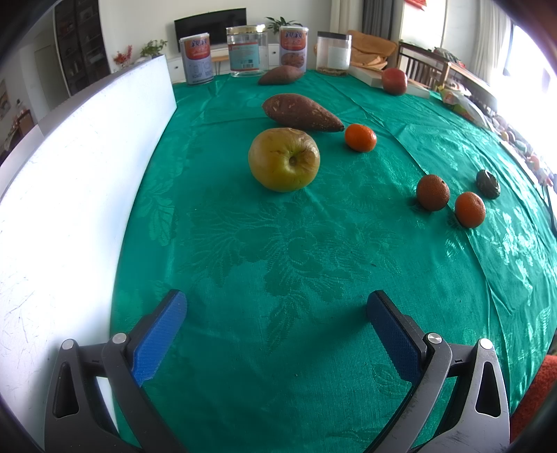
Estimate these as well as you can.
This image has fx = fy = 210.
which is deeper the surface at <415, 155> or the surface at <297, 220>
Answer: surface at <415, 155>
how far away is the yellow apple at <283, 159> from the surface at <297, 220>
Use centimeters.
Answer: 4.2
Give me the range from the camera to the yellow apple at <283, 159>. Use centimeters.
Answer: 13.2
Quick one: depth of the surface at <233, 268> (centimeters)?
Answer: 12.6
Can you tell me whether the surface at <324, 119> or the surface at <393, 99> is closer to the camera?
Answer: surface at <324, 119>
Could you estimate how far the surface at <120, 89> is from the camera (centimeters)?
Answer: 11.8
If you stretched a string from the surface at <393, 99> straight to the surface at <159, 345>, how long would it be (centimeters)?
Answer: 50.5
